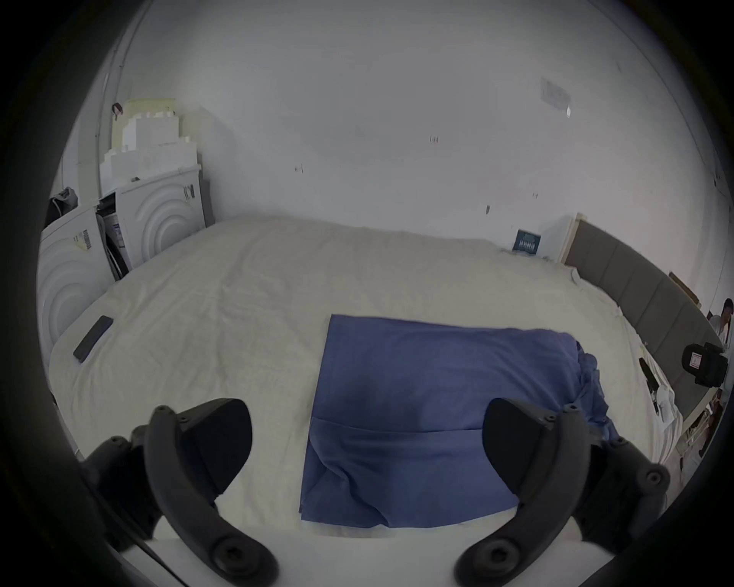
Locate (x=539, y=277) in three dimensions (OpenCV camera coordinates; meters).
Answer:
(0.722, -0.072, 0.722)

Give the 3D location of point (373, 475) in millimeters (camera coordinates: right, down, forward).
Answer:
(7, 219, 202)

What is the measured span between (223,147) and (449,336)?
1445 millimetres

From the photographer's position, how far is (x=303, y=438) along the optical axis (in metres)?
0.23

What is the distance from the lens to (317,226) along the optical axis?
933 mm

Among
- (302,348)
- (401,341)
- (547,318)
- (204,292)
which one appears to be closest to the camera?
(302,348)

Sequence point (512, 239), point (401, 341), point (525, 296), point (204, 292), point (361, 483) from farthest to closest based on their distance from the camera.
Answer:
point (512, 239), point (525, 296), point (204, 292), point (401, 341), point (361, 483)

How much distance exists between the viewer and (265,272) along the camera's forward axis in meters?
0.55

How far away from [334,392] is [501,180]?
3.857ft

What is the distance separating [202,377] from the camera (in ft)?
0.90

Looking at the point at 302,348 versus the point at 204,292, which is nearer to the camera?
the point at 302,348

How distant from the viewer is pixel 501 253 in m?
0.90

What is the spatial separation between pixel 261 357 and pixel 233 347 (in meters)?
0.06

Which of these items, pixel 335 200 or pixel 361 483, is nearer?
pixel 361 483

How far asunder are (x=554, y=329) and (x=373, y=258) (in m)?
0.59

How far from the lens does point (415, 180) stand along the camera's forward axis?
93.7 cm

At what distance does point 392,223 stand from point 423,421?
3.169ft

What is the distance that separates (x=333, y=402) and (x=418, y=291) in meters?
0.36

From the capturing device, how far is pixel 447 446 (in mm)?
235

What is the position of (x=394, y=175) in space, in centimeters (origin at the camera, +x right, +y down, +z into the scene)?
(12.9, -56.9, 93.5)

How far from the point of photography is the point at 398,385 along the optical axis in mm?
316

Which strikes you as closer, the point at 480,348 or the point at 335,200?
the point at 480,348

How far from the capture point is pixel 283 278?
1.755ft
